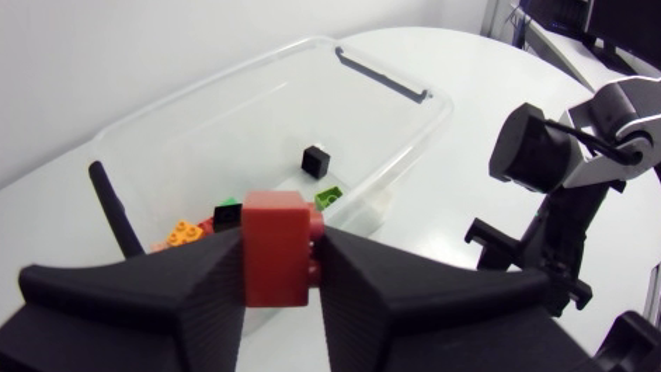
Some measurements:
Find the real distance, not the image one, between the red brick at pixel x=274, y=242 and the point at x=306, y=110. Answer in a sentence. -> The direct distance between the red brick at pixel x=274, y=242 and the point at x=306, y=110 works out to 12.1 in.
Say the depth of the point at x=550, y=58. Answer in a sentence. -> Looking through the camera, the point at x=550, y=58 is about 39.5 in away.
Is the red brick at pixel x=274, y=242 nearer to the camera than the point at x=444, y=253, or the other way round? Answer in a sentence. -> For the point at x=444, y=253 versus the red brick at pixel x=274, y=242, closer to the camera is the red brick at pixel x=274, y=242.
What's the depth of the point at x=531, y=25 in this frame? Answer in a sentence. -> The scene depth at the point at x=531, y=25 is 41.5 in.
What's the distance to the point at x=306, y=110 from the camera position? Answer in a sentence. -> From where the picture was taken, the point at x=306, y=110 is about 15.1 in away.
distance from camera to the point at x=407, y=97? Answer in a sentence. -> Measured from the camera, the point at x=407, y=97 is 11.9 in away.
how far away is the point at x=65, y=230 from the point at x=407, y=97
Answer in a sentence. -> The point at x=407, y=97 and the point at x=65, y=230 sit about 18.8 in from each other.
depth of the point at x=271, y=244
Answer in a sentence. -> Measured from the camera, the point at x=271, y=244 is 3.8 in away.
